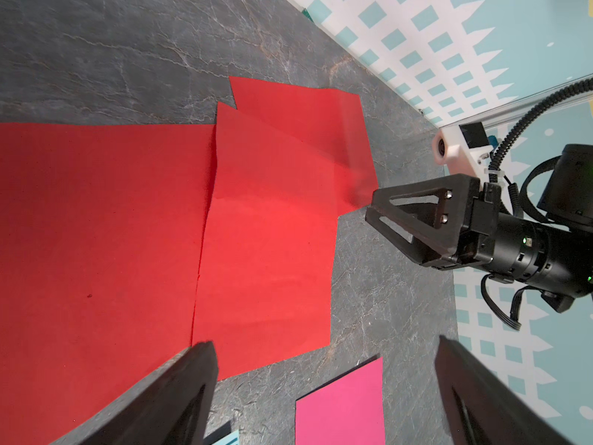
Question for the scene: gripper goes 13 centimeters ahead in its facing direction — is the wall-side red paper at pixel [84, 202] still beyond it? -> no
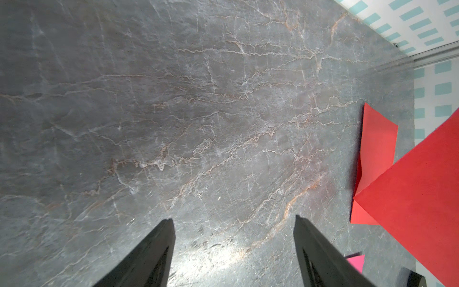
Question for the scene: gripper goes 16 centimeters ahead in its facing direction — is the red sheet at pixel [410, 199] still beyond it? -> no
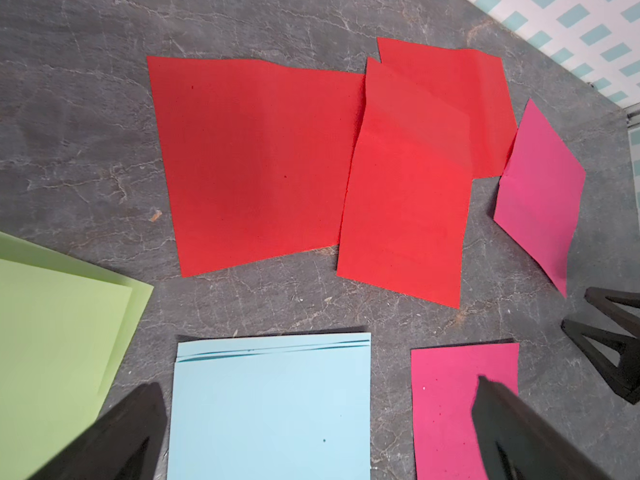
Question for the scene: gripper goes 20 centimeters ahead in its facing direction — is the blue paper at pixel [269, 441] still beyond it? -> no
